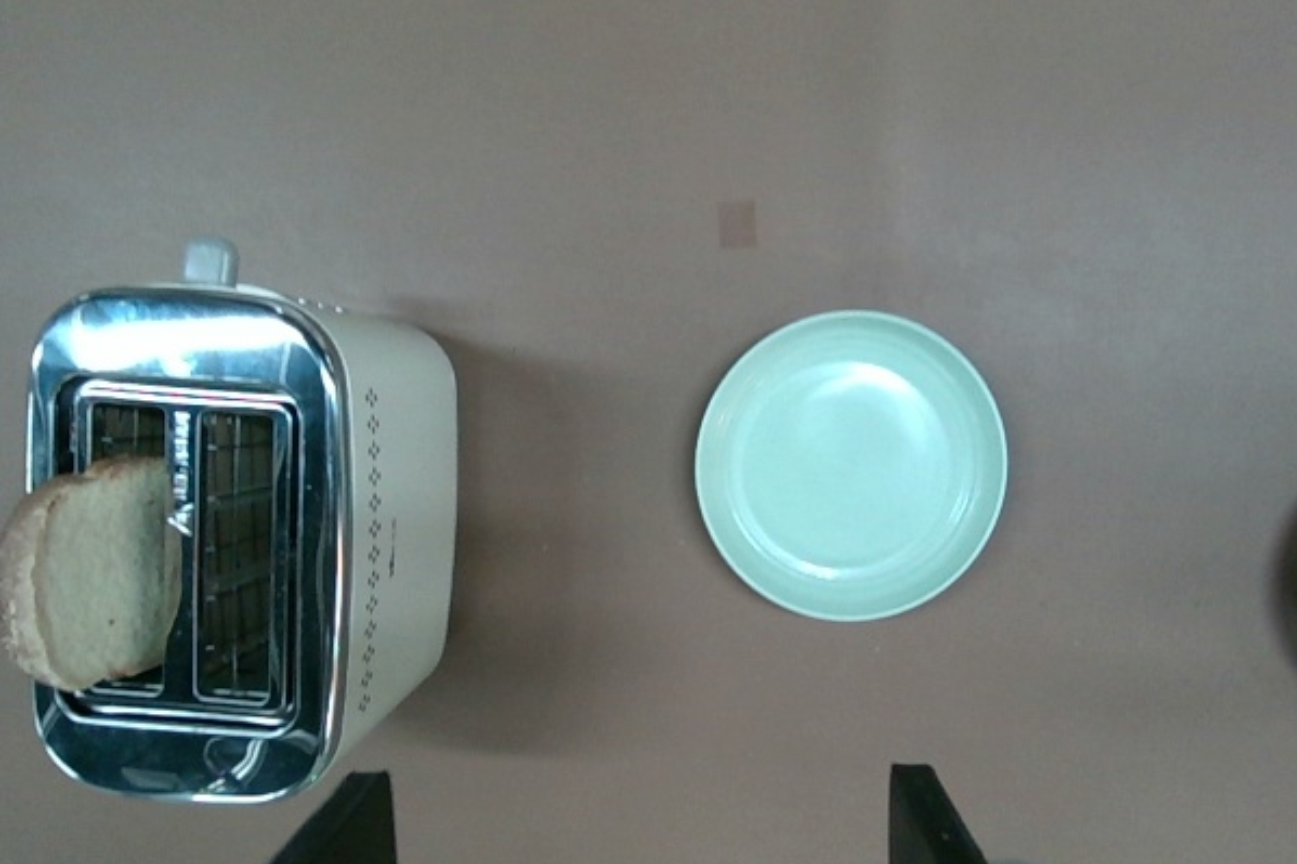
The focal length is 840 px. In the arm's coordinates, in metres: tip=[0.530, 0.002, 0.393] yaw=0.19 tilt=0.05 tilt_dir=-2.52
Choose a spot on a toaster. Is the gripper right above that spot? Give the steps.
Toaster: pixel (299, 419)
Spot straight below the gripper: (710, 503)
Error right in the image ≈ -0.182 m
Error up in the image ≈ 0.066 m
Image right, in the arm's axes = (cos(yaw), sin(yaw)) = (cos(0.19), sin(0.19)) = (0.982, 0.189)
Image up, in the arm's axes = (-sin(yaw), cos(yaw)) = (-0.189, 0.982)
Move = error right * image right + error up * image up = -0.182 * (0.982, 0.189) + 0.066 * (-0.189, 0.982) = (-0.191, 0.030) m
Goal = tip + move = (0.530, 0.002) + (-0.191, 0.030) = (0.339, 0.032) m
Distance to move = sqrt((-0.191)^2 + 0.030^2) = 0.193 m
Lined up (within 0.02 m)? 0.193 >= 0.02, so no
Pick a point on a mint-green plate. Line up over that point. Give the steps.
Mint-green plate: pixel (849, 470)
Spot straight below the gripper: (710, 503)
Error right in the image ≈ 0.091 m
Error up in the image ≈ 0.018 m
Image right, in the arm's axes = (cos(yaw), sin(yaw)) = (cos(0.19), sin(0.19)) = (0.982, 0.189)
Image up, in the arm's axes = (-sin(yaw), cos(yaw)) = (-0.189, 0.982)
Move = error right * image right + error up * image up = 0.091 * (0.982, 0.189) + 0.018 * (-0.189, 0.982) = (0.086, 0.035) m
Goal = tip + move = (0.530, 0.002) + (0.086, 0.035) = (0.616, 0.037) m
Distance to move = sqrt(0.086^2 + 0.035^2) = 0.093 m
Already lined up (within 0.02 m)? 0.093 >= 0.02, so no
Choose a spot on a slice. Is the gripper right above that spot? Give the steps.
Slice: pixel (89, 546)
Spot straight below the gripper: (710, 503)
Error right in the image ≈ -0.271 m
Error up in the image ≈ 0.010 m, ignoring height (the point only appears below the landing spot because of the viewpoint)
Image right, in the arm's axes = (cos(yaw), sin(yaw)) = (cos(0.19), sin(0.19)) = (0.982, 0.189)
Image up, in the arm's axes = (-sin(yaw), cos(yaw)) = (-0.189, 0.982)
Move = error right * image right + error up * image up = -0.271 * (0.982, 0.189) + 0.010 * (-0.189, 0.982) = (-0.268, -0.041) m
Goal = tip + move = (0.530, 0.002) + (-0.268, -0.041) = (0.262, -0.039) m
Distance to move = sqrt((-0.268)^2 + (-0.041)^2) = 0.271 m
Lined up (within 0.02 m)? 0.271 >= 0.02, so no
